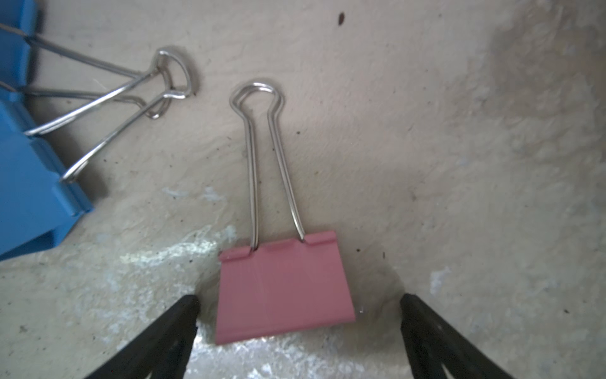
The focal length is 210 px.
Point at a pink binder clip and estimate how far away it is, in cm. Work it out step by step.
Location: (282, 288)
Endpoints: (242, 85), (286, 332)
Size in pixels = sqrt((286 - 242)**2 + (332 - 85)**2) = 251 px
Physical size ~ 9.6 cm
Depth = focal length * physical size / size in pixels = 210 * 9.6 / 251 = 8.0 cm
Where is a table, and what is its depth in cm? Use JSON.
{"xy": [459, 164], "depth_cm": 9.6}
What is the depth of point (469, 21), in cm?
9.4
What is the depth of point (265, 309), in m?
0.08
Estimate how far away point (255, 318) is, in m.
0.08
